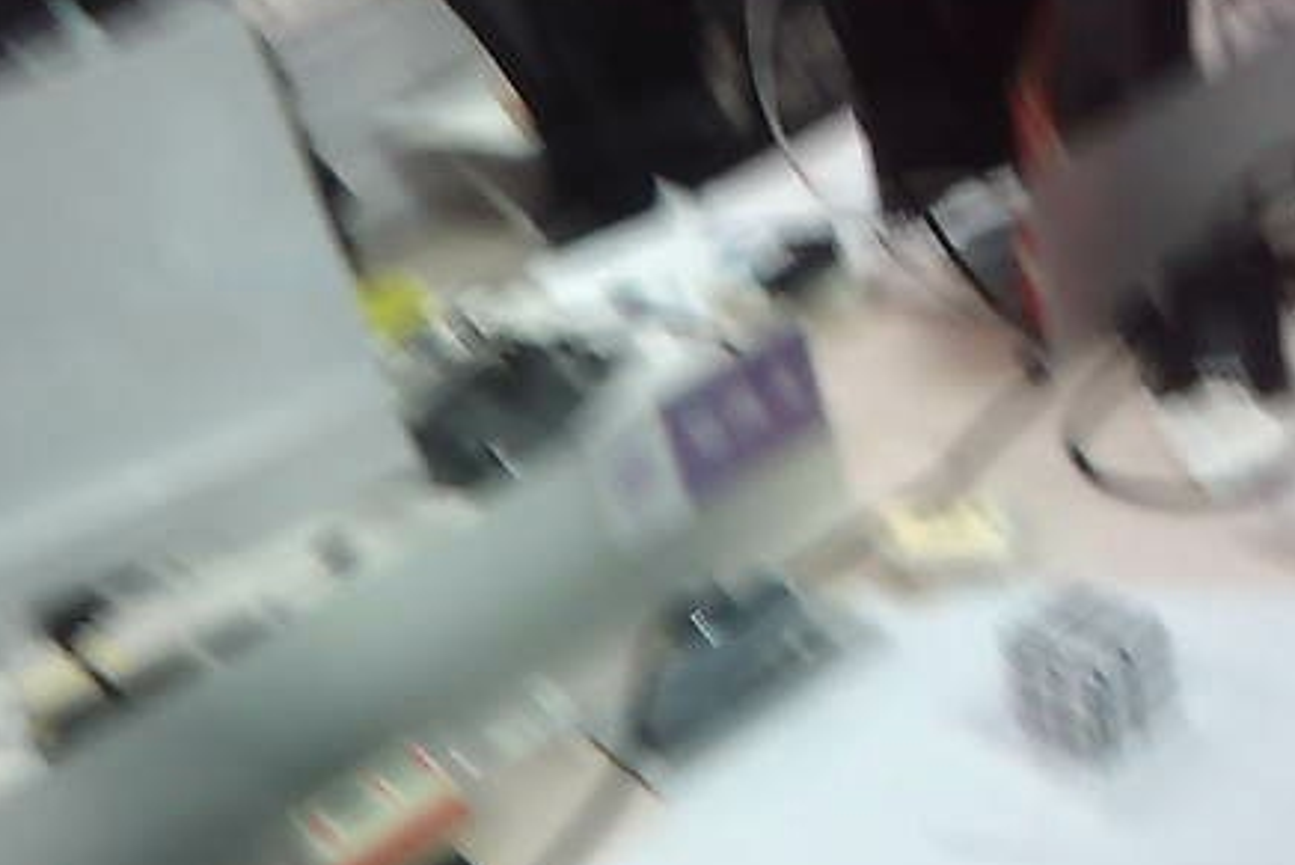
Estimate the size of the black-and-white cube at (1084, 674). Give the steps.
Real size ≈ 9.3 cm
Edge pixels: (1060, 762), (1108, 594)
Size in pixels = sqrt((1108 - 1060)^2 + (762 - 594)^2) = 175 px
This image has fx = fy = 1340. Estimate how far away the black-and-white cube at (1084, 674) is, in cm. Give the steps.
Distance = focal length * real size / size in pixels = 1340 * 9.3 / 175 = 71.2 cm
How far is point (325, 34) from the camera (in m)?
3.889
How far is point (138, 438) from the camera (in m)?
0.850
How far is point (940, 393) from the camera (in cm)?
106.5
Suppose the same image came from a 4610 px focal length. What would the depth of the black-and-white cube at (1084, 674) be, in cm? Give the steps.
Distance = focal length * real size / size in pixels = 4610 * 9.3 / 175 = 245.0 cm
